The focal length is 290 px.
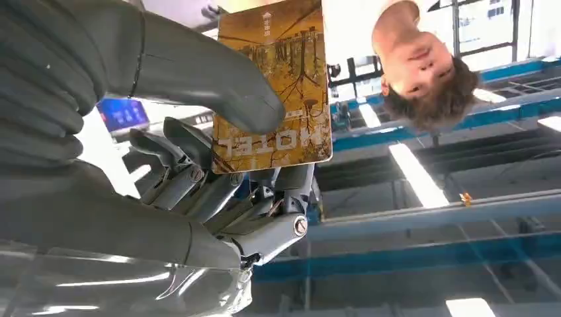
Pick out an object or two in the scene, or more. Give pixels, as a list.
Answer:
- card (278, 86)

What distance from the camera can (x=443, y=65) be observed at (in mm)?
606

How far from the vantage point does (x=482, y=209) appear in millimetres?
1985
